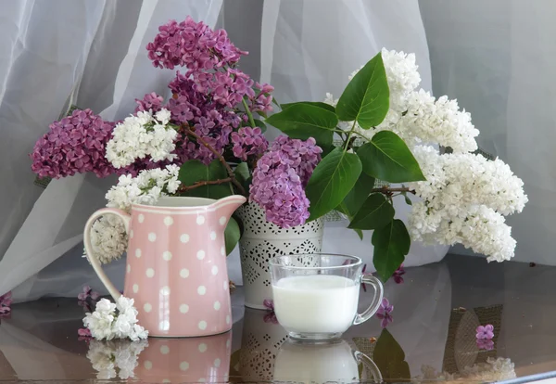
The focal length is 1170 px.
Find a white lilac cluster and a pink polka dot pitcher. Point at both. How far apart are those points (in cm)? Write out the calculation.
White lilac cluster: pixel (419, 109), depth: about 140.4 cm
Pink polka dot pitcher: pixel (174, 263), depth: about 130.1 cm
Offset in the image plane: about 33.5 cm
Depth offset = 140.4 - 130.1 = 10.3 cm
Straight-line distance = sqrt(offset in the image plane^2 + depth offset^2) = sqrt(33.5^2 + 10.3^2) = 35.0 cm
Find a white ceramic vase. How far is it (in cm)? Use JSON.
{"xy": [269, 248], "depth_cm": 144.2}
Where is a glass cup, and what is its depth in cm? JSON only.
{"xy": [320, 294], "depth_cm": 127.7}
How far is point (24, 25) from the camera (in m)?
1.456
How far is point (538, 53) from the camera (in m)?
1.727
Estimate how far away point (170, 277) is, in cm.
130.1
